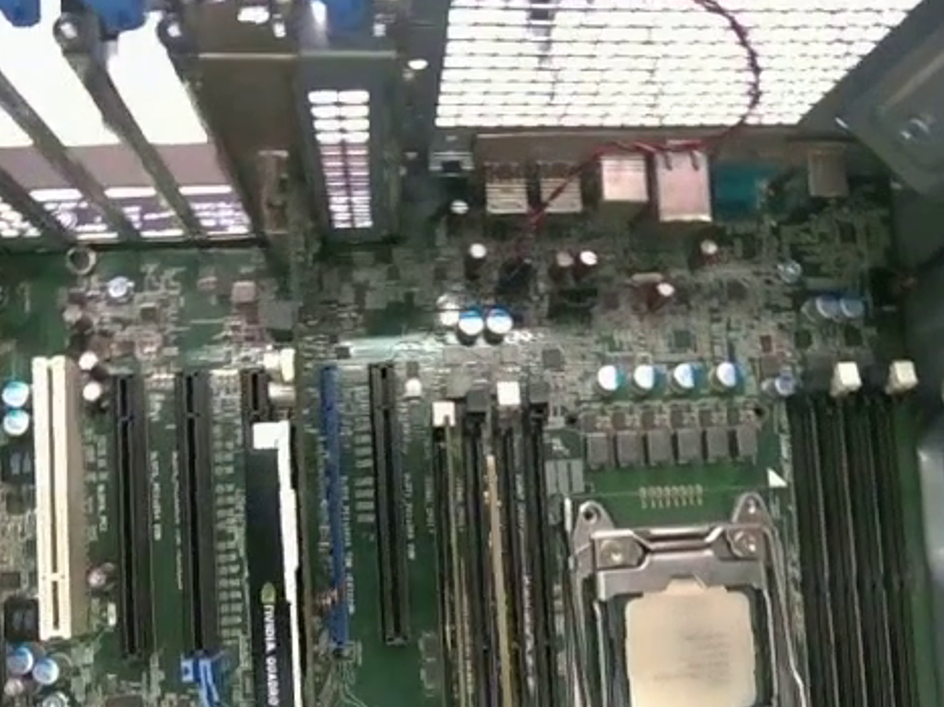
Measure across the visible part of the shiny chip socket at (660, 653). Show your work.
Real size ≈ 7.5 cm
Edge pixels: (573, 657), (794, 648)
Size in pixels = √((794 - 573)² + (657 - 648)²) = 221 px
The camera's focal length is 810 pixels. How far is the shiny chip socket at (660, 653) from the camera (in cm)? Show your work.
Distance from the camera = focal length · real size / size in pixels = 810 · 7.5 / 221 = 27.5 cm
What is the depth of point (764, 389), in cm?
27.8
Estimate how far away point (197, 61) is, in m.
0.160
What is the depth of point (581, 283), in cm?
27.4
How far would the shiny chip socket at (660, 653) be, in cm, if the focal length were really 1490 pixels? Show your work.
Distance from the camera = focal length · real size / size in pixels = 1490 · 7.5 / 221 = 50.6 cm
